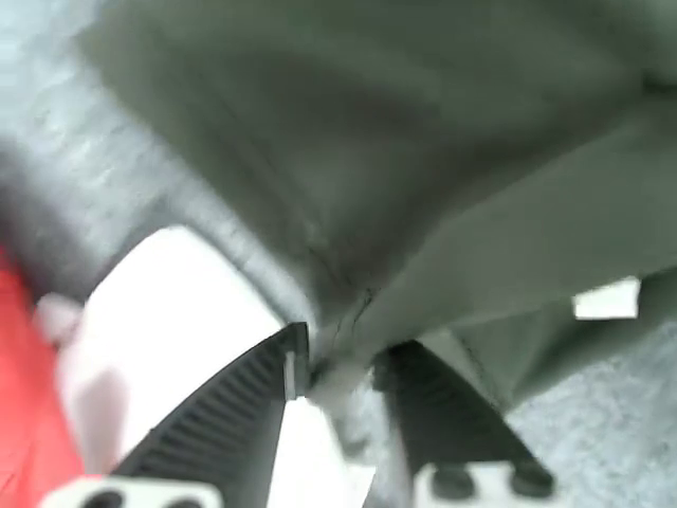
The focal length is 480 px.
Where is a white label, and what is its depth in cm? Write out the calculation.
Position in the image: (607, 298)
Edges: (572, 301), (638, 297)
Apparent size = sqrt((638 - 572)**2 + (301 - 297)**2) = 66 px
Physical size ~ 1.9 cm
Distance = focal length * physical size / apparent size = 480 * 1.9 / 66 = 13.8 cm
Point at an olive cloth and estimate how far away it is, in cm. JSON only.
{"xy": [424, 160], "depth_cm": 13.9}
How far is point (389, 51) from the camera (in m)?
0.13
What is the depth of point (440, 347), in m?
0.15
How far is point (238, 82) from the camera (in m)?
0.13
